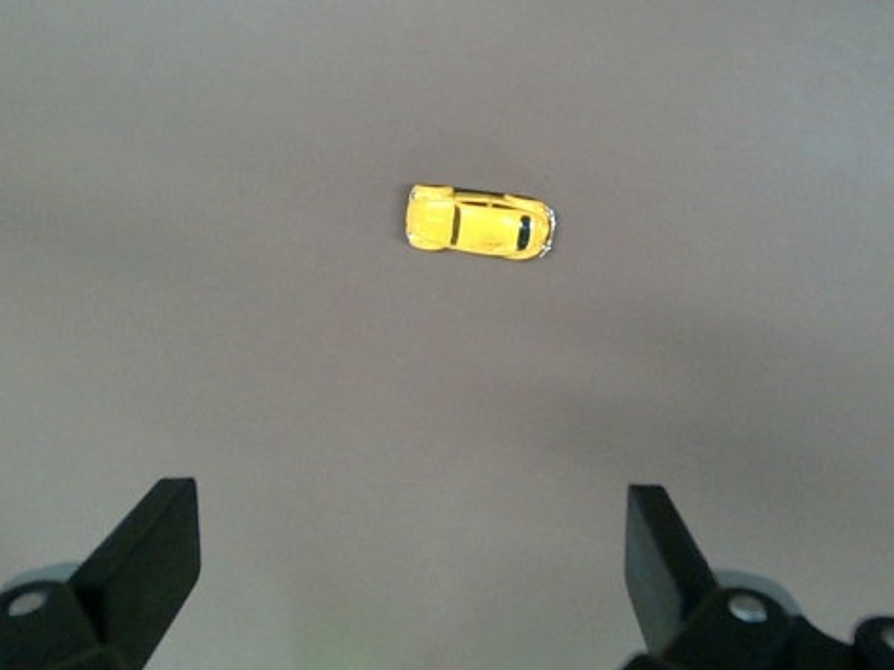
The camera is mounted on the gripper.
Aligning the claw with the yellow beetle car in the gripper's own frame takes 40 mm right and 24 mm up.
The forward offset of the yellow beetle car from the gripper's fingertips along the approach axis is 361 mm.
